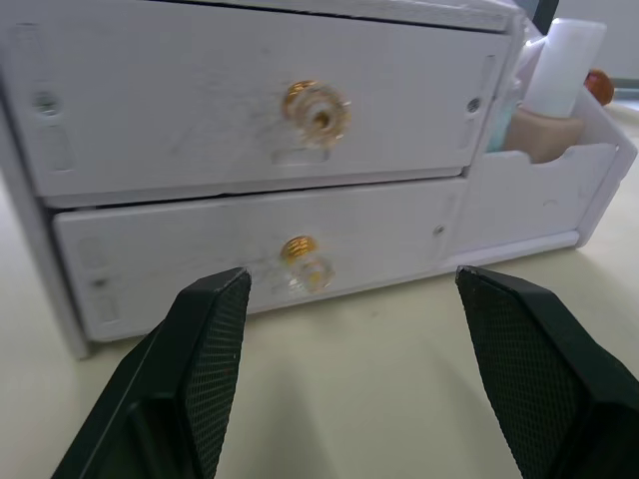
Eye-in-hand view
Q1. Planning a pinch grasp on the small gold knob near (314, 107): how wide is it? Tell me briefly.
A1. The small gold knob near (314, 107) is approximately 16 millimeters in width.

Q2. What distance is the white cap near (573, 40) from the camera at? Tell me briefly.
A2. From where the picture was taken, the white cap near (573, 40) is about 194 millimeters away.

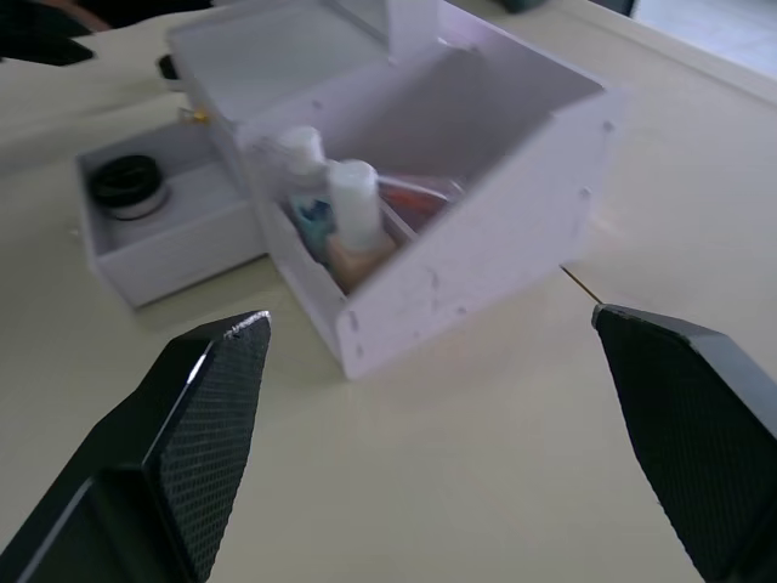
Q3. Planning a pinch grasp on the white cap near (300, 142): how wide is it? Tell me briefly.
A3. The white cap near (300, 142) is approximately 21 millimeters in width.

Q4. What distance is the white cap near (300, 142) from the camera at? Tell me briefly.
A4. From where the picture was taken, the white cap near (300, 142) is about 267 millimeters away.

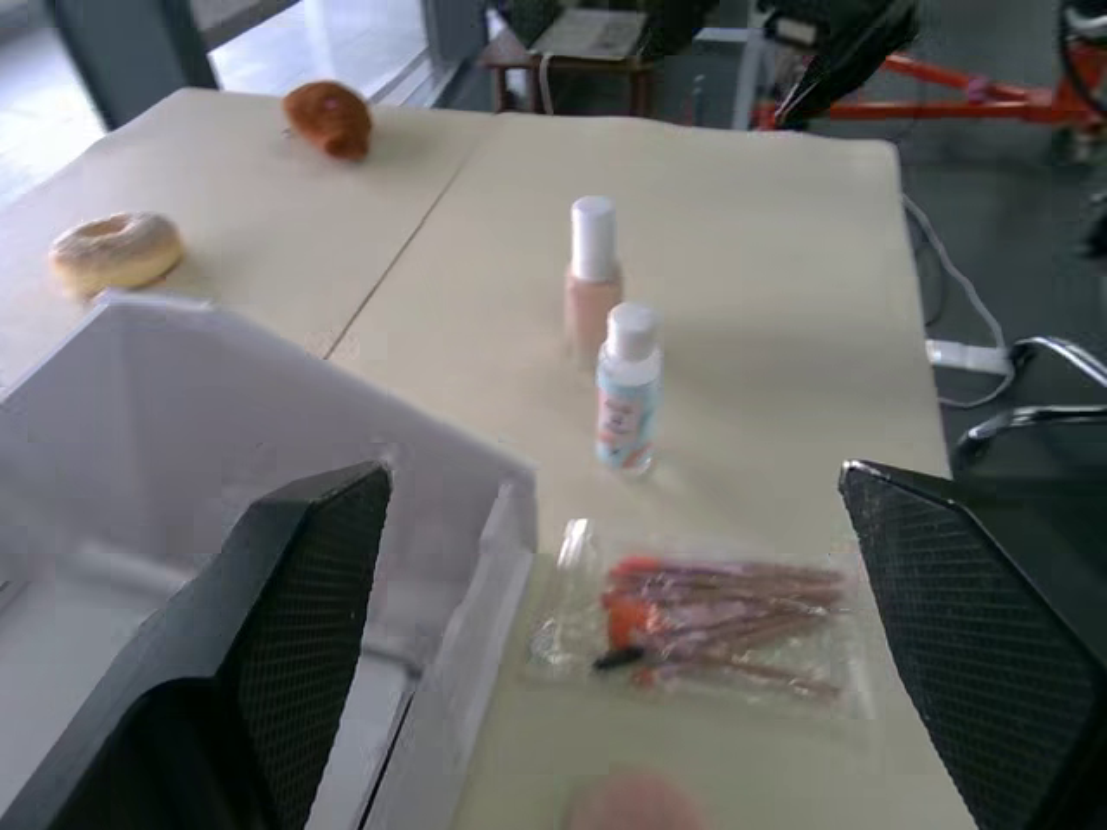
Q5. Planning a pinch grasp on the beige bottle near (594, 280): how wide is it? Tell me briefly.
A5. The beige bottle near (594, 280) is approximately 33 millimeters in width.

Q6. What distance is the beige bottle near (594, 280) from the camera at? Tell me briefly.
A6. From where the picture was taken, the beige bottle near (594, 280) is about 398 millimeters away.

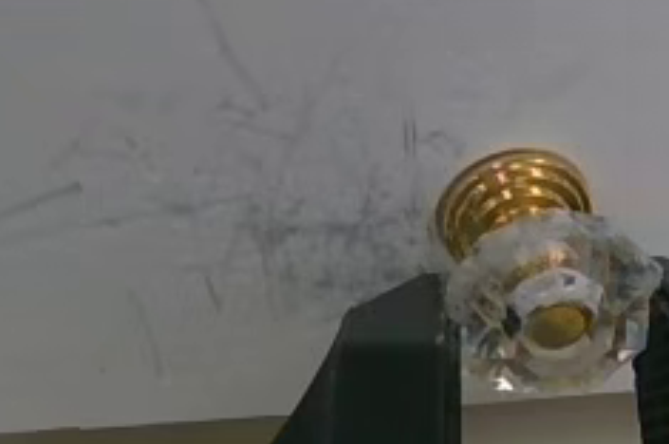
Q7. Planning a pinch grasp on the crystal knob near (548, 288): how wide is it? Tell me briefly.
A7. The crystal knob near (548, 288) is approximately 16 millimeters in width.

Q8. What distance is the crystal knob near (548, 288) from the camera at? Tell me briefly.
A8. From where the picture was taken, the crystal knob near (548, 288) is about 88 millimeters away.

